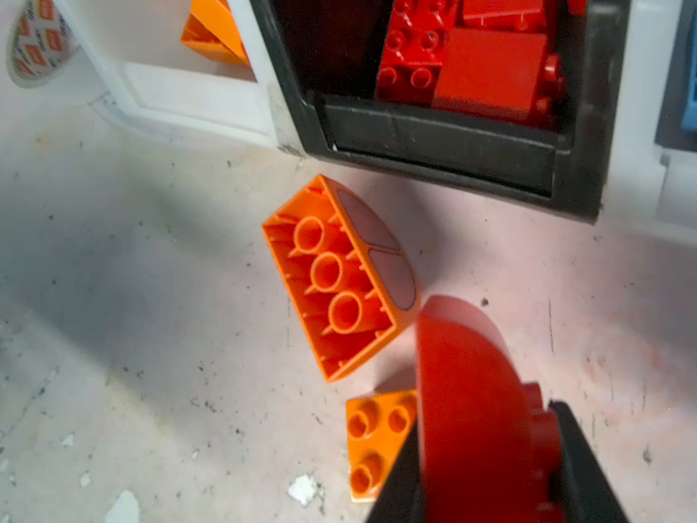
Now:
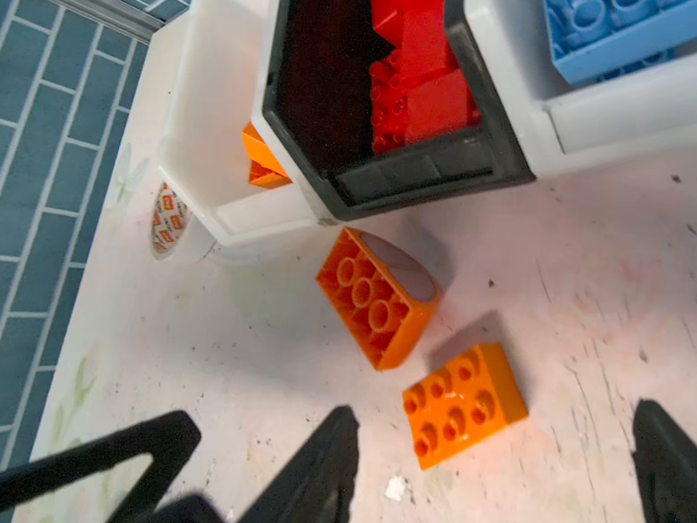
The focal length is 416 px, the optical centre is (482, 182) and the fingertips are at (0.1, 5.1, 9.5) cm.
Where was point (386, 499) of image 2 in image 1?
[288, 497]
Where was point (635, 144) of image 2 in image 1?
out of view
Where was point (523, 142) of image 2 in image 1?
[612, 181]
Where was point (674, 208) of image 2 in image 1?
out of view
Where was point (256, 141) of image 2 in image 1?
[215, 1]
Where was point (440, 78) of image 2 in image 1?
[506, 34]
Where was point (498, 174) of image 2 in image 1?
[551, 197]
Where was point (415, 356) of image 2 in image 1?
[371, 362]
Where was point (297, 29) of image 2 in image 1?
out of view
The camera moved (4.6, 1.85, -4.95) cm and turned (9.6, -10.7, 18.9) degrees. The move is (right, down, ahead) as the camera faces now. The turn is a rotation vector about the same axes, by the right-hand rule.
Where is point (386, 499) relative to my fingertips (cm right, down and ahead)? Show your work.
Same point in image 1: (288, 497)
Lens distortion: small
With the camera's turn undone = (288, 497) rotated by (-9.6, 10.7, -18.9) degrees = (485, 645)
Shift in y = 645 - 499 = 146 px
Pixels from centre = 645 - 182 = 463 px
Depth = (focal length * move down - pixels from centre * move ahead) / shift = (416 * 1.85 - 463 * (-4.95)) / 146 = (769.6 - (-2291.85)) / 146 = 3061.45 / 146 = 21.0 cm
Right of the camera ~ -4.9 cm
Down from the camera ~ 14.9 cm
From the fingertips = (right, down, depth) - fingertips = (-4.9, 14.9, 21.0) - (0.1, 5.1, 9.5) = (-5.0, 9.8, 11.5) cm
Between the fingers? no
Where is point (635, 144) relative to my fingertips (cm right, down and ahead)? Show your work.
Same point in image 1: out of view, so can't triangulate
Depth by eye ~ 15.0 cm
Right of the camera = (x - centre x) * depth / focal length = (635 - 482) * 15.0 / 416 = 5.5 cm
Down from the camera = (y - centre y) * depth / focal length = (144 - 182) * 15.0 / 416 = -1.4 cm
From the fingertips = (right, down, depth) - fingertips = (5.5, -1.4, 15.0) - (0.1, 5.1, 9.5) = (5.4, -6.5, 5.5) cm
Between the fingers? no
